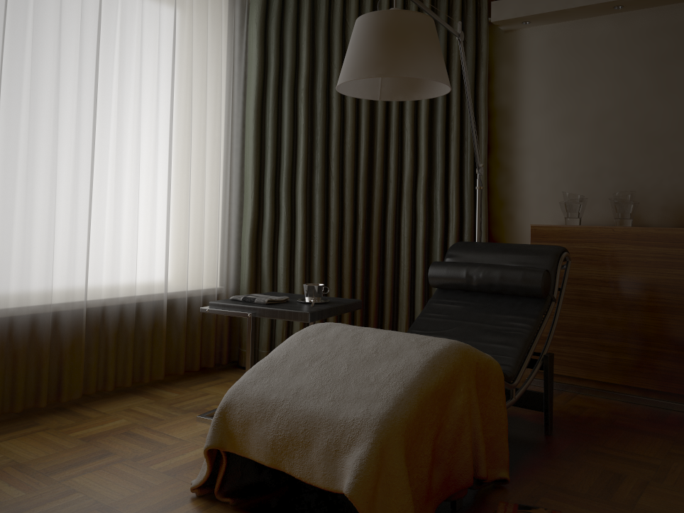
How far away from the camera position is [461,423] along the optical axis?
2.00 meters

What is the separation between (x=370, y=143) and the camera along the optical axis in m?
3.88

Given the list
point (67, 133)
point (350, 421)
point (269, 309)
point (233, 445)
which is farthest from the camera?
point (67, 133)

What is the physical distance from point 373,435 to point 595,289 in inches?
82.7

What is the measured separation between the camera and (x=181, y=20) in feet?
10.9

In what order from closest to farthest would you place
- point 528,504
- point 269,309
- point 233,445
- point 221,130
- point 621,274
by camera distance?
point 233,445 < point 528,504 < point 269,309 < point 621,274 < point 221,130

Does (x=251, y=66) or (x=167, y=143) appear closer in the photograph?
(x=167, y=143)

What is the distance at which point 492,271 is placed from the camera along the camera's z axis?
2886mm

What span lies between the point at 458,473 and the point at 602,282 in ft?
5.79

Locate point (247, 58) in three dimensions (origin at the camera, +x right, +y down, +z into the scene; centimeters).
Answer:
(-57, -120, 373)

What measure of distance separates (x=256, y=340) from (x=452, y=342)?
6.46 feet

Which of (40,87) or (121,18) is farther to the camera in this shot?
(121,18)

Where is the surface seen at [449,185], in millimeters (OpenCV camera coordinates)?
(672, -444, 3897)

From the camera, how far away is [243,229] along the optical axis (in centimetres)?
375

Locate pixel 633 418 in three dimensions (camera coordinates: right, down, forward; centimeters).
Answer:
(137, 75, 303)

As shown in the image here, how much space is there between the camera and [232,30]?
3.62m

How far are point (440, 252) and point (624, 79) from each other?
149cm

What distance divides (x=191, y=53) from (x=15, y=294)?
1537 mm

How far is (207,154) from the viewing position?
11.6 ft

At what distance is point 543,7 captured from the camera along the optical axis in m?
3.63

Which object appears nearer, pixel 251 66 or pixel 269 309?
pixel 269 309

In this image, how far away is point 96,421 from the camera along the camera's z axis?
279cm

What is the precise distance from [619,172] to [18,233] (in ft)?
10.5
